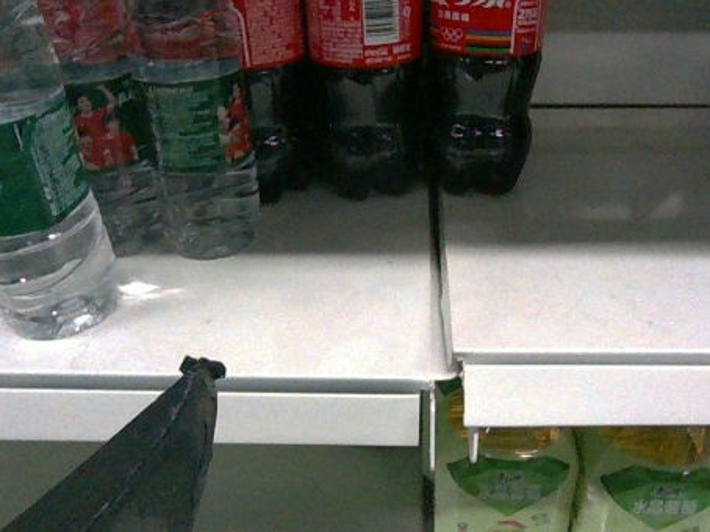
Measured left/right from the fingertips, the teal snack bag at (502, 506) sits 0.050m right.
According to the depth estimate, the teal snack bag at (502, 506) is 0.417m from the camera.
